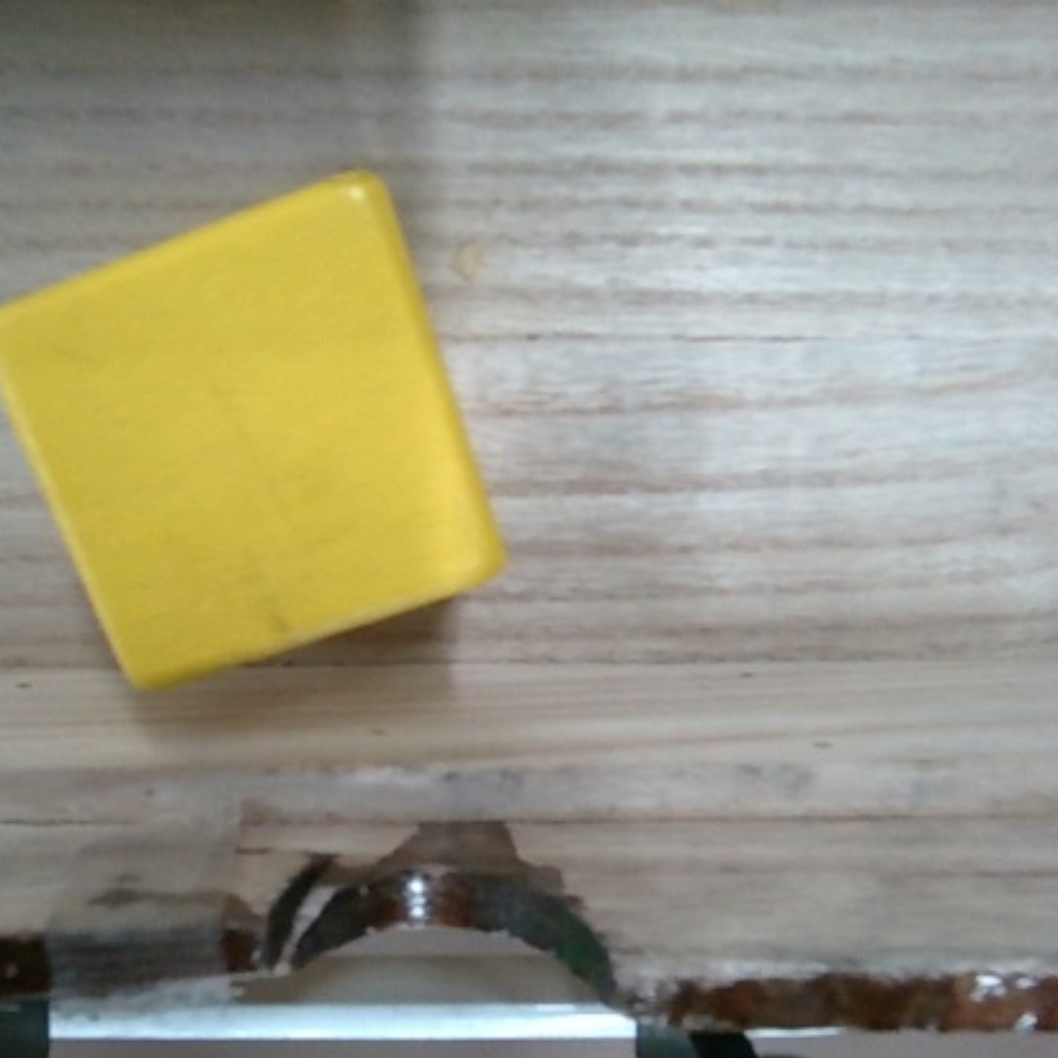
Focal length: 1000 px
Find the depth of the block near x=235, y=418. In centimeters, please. Approximately 12 cm.
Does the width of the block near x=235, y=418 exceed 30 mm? Yes.
